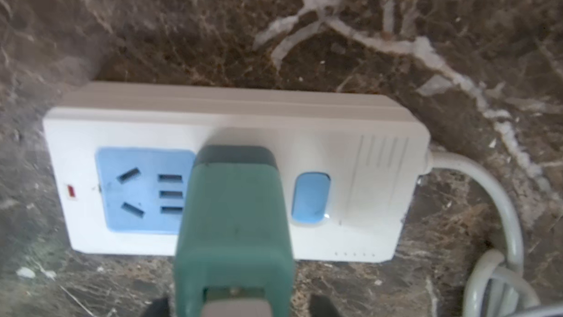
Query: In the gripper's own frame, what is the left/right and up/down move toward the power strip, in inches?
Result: left by 1.5 inches / up by 1.7 inches
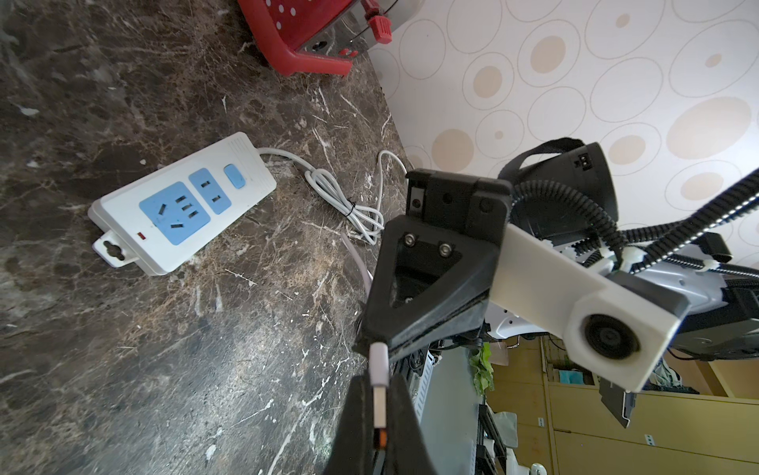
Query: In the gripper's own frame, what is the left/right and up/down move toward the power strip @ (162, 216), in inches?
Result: left by 5.9 inches / up by 0.6 inches
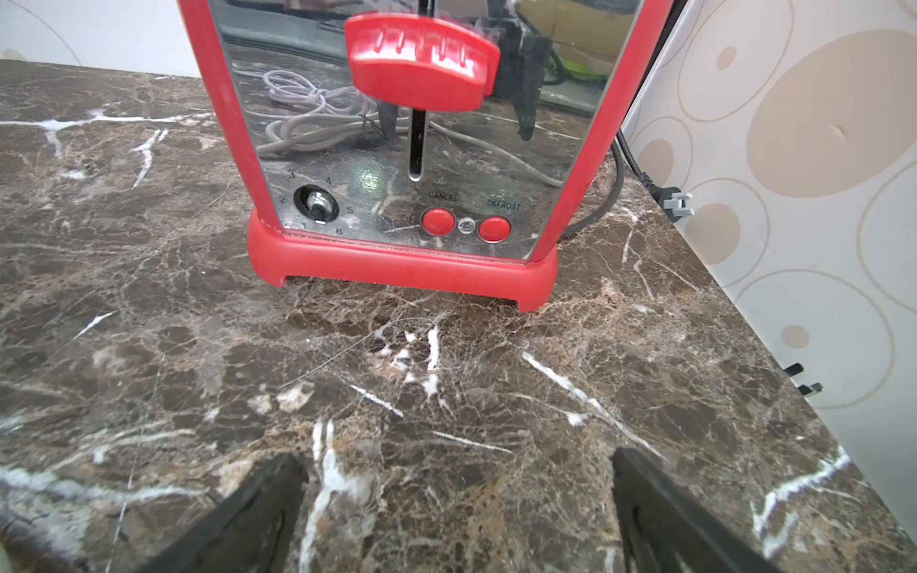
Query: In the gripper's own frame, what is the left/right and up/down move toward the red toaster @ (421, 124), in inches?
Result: left by 0.6 inches / up by 3.3 inches
